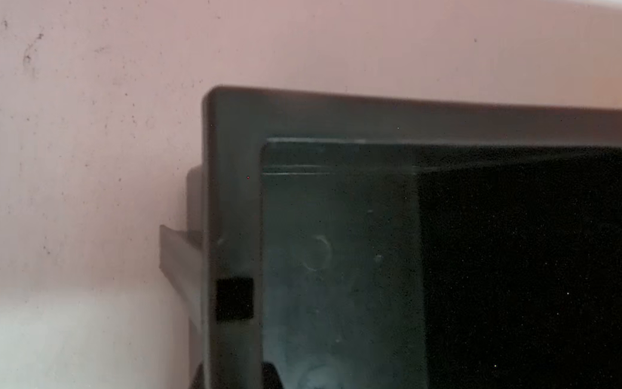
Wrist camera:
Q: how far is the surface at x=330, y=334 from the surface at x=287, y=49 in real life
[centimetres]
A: 10.8
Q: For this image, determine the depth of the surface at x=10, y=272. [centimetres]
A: 11.6
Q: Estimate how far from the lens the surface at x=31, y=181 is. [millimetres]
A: 119
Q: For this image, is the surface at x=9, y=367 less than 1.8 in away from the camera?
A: No
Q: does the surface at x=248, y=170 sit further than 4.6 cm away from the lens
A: Yes
